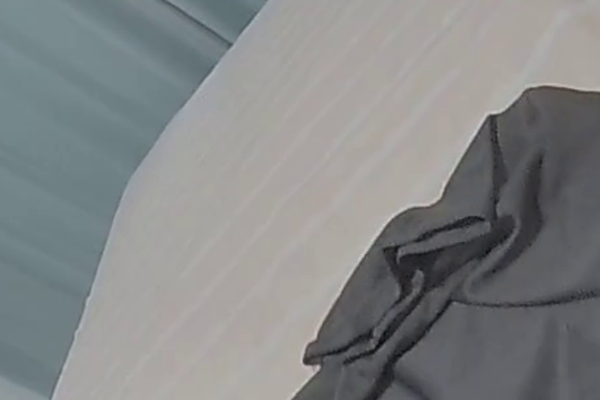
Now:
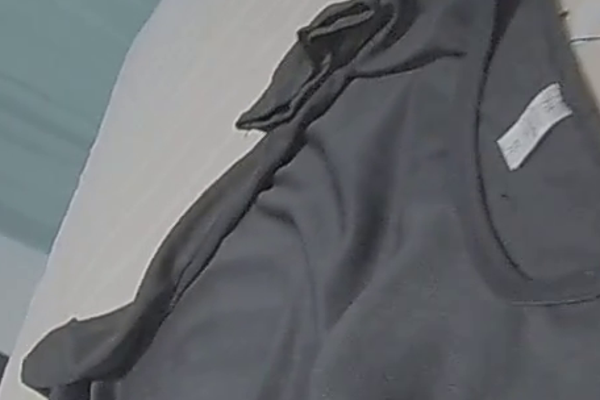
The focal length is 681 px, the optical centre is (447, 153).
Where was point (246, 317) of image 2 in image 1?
out of view
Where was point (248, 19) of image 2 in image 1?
[282, 183]
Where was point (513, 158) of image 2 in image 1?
out of view
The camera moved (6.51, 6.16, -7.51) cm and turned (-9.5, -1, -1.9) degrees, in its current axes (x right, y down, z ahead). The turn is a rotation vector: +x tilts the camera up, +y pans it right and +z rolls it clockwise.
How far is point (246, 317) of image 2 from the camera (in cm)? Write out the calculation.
Match in image 1: out of view, so can't triangulate
Depth by eye ≈ 35.3 cm
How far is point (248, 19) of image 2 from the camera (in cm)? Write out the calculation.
Match in image 1: (282, 183)
Lens distortion: too large to triangulate
Depth by eye ≈ 69.2 cm
